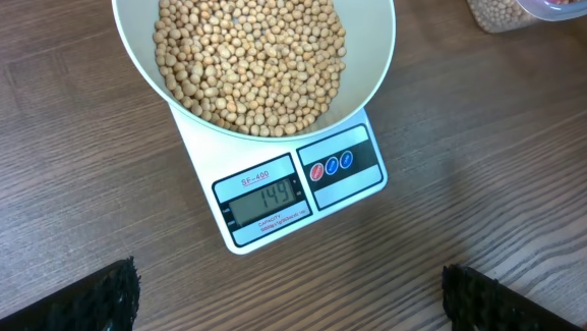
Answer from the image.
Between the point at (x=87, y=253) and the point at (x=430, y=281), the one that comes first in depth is the point at (x=87, y=253).
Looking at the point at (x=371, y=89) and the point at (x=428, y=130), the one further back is the point at (x=428, y=130).
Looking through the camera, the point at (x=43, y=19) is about 25.8 centimetres away.
